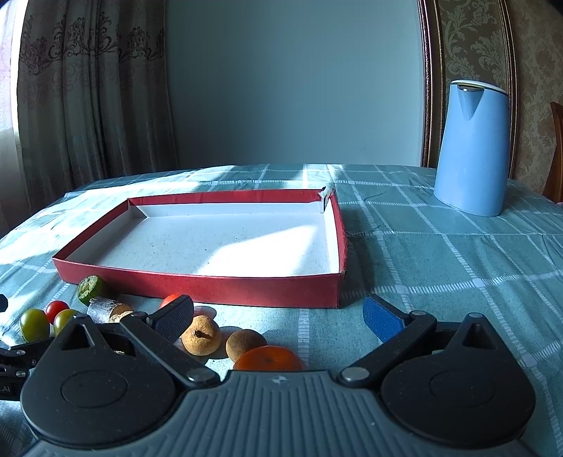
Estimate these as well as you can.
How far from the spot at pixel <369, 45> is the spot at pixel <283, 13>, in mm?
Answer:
about 397 mm
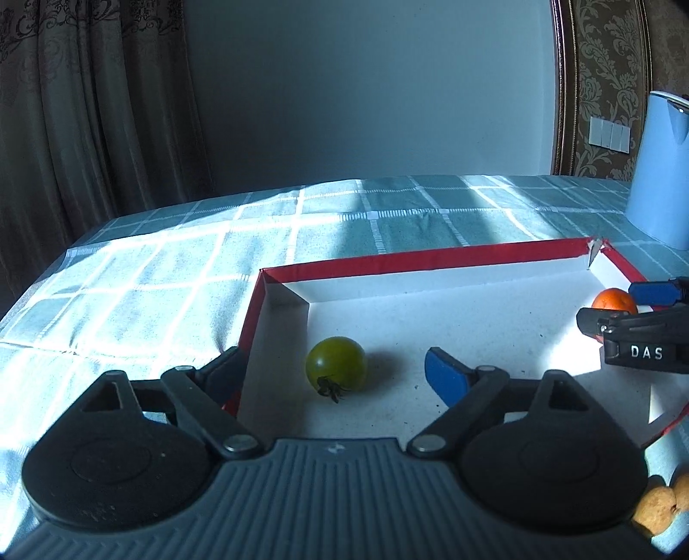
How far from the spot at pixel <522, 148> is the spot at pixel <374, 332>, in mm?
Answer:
about 964 mm
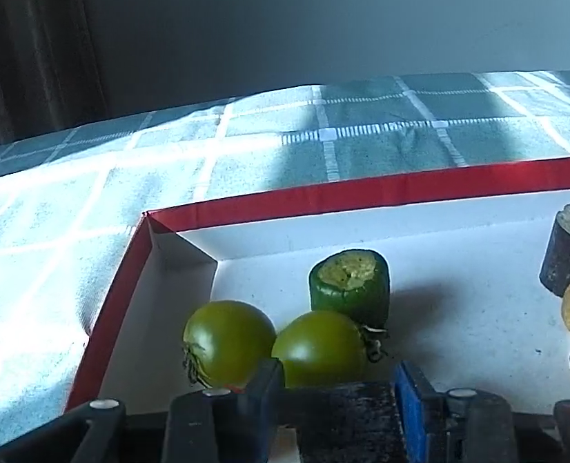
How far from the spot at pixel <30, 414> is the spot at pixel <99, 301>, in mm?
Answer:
about 76 mm
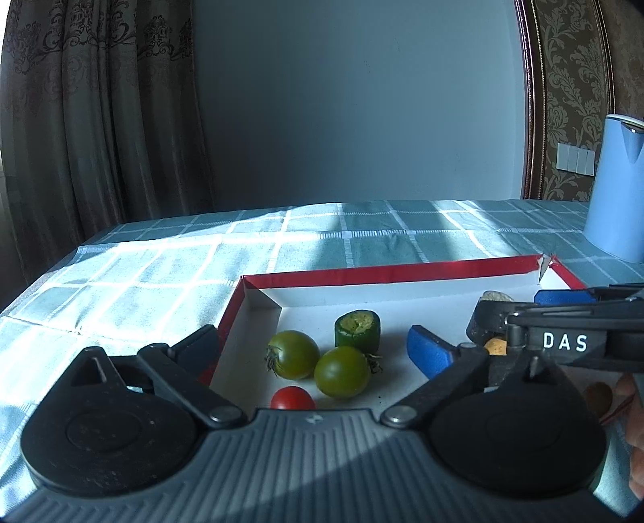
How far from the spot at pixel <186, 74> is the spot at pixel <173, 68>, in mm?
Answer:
about 69 mm
